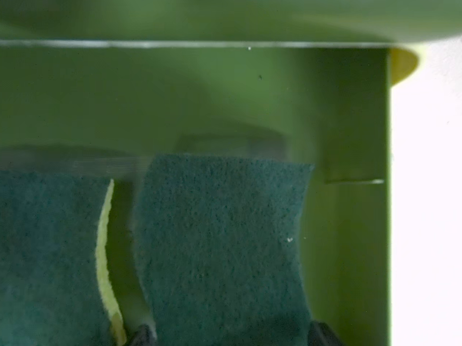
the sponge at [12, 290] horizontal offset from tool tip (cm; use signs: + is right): -8
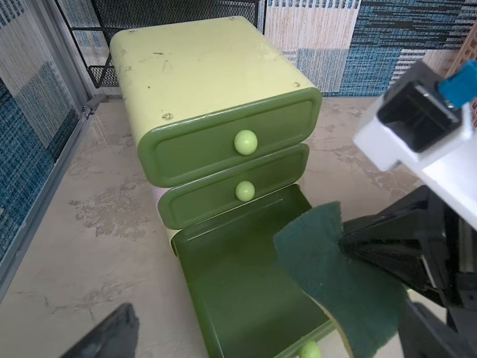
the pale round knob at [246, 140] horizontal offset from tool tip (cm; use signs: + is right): -3
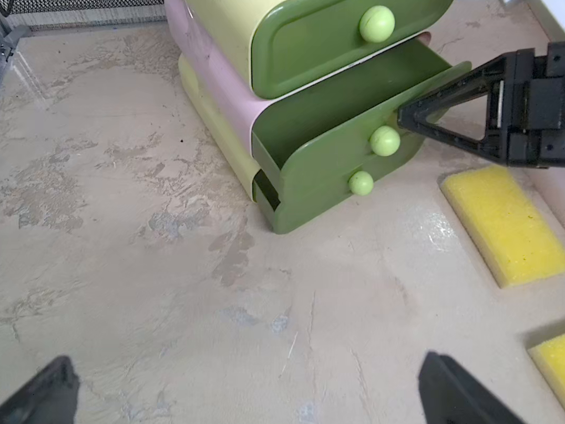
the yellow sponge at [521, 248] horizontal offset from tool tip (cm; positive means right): +26
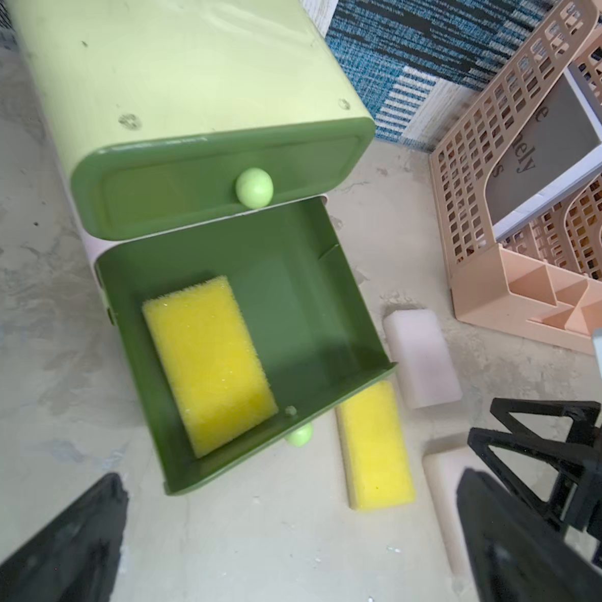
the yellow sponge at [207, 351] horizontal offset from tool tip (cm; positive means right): -7
